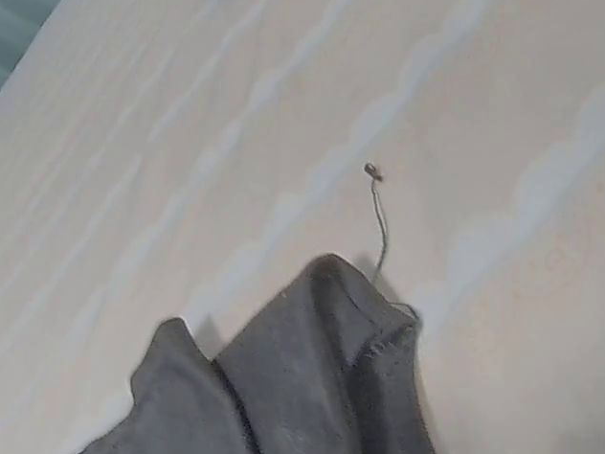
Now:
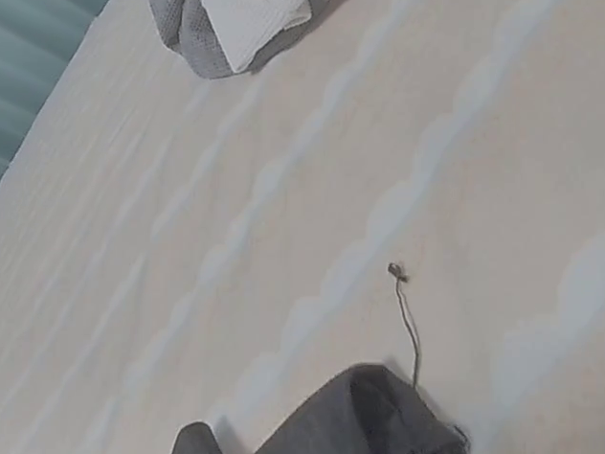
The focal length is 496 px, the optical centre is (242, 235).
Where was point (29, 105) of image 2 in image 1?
[35, 17]
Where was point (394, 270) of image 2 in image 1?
[371, 170]
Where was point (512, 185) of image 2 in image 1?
[485, 99]
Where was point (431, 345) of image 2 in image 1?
[397, 236]
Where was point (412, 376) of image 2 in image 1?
[376, 264]
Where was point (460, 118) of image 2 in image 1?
[447, 38]
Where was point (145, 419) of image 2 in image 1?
[131, 307]
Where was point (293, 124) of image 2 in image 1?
[293, 37]
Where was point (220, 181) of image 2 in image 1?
[220, 89]
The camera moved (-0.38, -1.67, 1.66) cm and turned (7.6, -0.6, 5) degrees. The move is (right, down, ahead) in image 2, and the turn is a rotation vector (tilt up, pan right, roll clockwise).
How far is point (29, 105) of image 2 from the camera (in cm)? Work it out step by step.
In image 1: (35, 17)
Lens distortion: too large to triangulate
Depth by eye ≈ 150.2 cm
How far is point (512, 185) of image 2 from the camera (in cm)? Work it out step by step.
In image 1: (485, 99)
Lens distortion: too large to triangulate
Depth by eye ≈ 14.6 cm
